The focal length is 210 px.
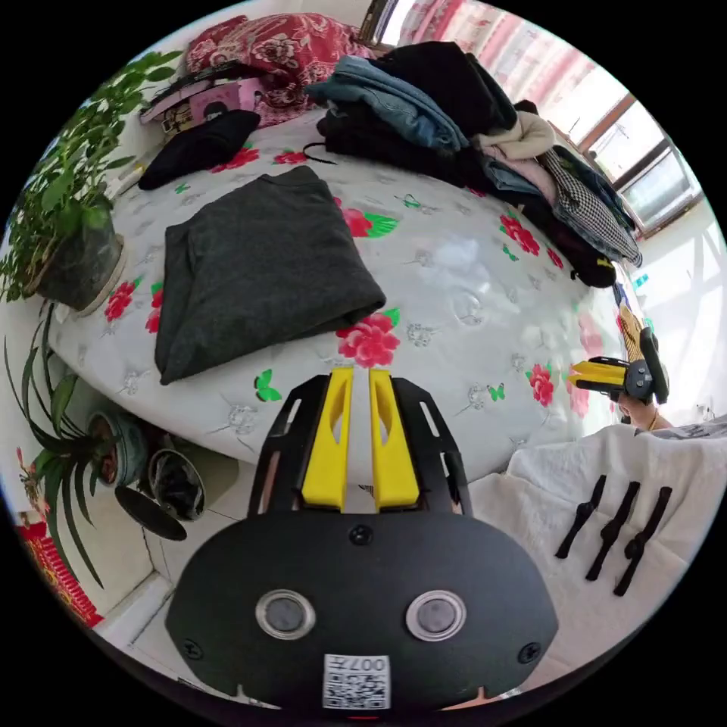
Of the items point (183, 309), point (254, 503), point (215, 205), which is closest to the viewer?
point (254, 503)

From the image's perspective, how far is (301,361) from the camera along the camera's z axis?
24.8cm

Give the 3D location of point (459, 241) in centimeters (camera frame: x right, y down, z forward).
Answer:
(18.4, -25.4, 35.8)

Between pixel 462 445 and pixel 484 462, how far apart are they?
0.171 feet

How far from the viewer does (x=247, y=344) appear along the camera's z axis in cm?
20.9

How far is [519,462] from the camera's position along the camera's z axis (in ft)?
0.826

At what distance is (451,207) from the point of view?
1.269 ft

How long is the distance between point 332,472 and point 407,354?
0.230 metres

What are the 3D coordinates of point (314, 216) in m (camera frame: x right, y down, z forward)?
(-0.080, -0.230, 0.270)

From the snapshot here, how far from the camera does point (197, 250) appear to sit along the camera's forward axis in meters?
0.220

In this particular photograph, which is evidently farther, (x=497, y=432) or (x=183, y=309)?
(x=497, y=432)

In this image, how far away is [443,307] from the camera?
312 mm

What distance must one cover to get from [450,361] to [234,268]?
0.323 meters

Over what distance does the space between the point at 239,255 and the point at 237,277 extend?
0.132 feet

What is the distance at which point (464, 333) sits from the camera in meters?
0.310

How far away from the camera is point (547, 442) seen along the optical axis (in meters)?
0.301

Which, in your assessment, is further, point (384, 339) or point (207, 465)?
point (207, 465)

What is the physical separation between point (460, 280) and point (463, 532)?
375 mm

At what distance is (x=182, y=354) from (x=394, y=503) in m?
0.250

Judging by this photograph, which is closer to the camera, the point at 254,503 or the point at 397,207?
the point at 254,503

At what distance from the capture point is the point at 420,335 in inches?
11.49

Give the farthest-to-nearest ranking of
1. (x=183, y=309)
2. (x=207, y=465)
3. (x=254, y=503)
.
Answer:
1. (x=207, y=465)
2. (x=183, y=309)
3. (x=254, y=503)

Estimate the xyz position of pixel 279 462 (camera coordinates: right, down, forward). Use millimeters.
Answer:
(-32, 34, 68)
